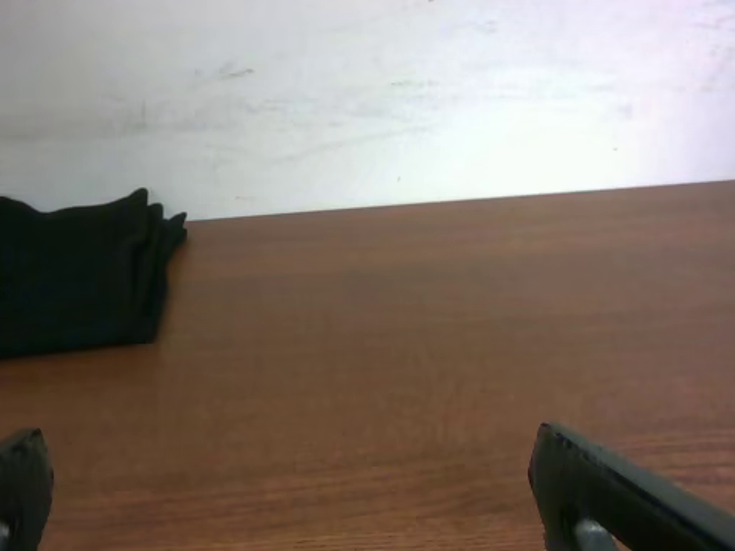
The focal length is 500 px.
Tell me whether the black garment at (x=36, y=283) is left or right of the end effector.

left

How far does the hand have to reach forward to get level with the black garment? [centimetres] Leave out the unit.

34.8

